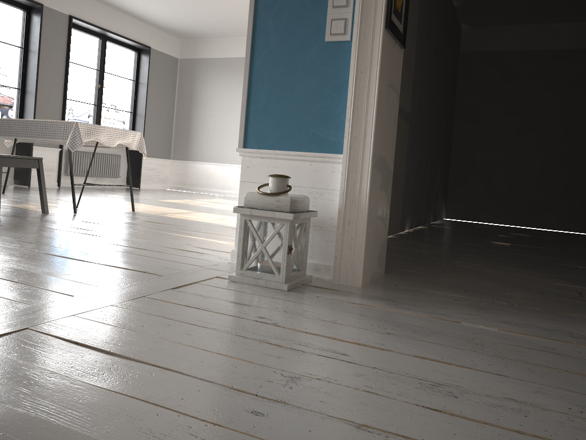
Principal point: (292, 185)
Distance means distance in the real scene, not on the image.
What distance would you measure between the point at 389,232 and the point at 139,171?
6.07 meters

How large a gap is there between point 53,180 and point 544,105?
24.3 ft

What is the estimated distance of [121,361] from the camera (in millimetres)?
1231

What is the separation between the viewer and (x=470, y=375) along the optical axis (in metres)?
1.32

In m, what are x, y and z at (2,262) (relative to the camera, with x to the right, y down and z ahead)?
(-1.27, 0.34, 2.20)

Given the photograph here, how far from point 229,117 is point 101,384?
28.7ft

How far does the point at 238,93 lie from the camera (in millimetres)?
9561

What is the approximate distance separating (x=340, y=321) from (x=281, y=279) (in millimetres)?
462

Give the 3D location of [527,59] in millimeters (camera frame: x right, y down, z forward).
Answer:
(3483, -1871, 7525)

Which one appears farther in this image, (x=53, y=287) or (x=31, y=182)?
(x=31, y=182)

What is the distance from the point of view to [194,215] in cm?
506

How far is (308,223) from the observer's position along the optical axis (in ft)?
7.61

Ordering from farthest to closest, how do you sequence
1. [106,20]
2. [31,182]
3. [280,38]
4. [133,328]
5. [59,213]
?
[106,20] → [31,182] → [59,213] → [280,38] → [133,328]

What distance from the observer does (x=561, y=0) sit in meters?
6.49

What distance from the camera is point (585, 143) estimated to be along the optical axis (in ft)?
23.6

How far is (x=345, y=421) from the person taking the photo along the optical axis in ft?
3.29

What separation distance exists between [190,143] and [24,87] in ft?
10.9

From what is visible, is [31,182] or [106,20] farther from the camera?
[106,20]

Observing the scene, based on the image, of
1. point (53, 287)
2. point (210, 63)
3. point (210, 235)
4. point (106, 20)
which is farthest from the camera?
point (210, 63)

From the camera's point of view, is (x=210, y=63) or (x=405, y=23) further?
(x=210, y=63)

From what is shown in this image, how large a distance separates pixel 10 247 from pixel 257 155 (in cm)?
134

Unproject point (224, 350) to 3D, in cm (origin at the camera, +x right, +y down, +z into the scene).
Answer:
(-18, 44, 135)

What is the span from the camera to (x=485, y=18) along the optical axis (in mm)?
7413
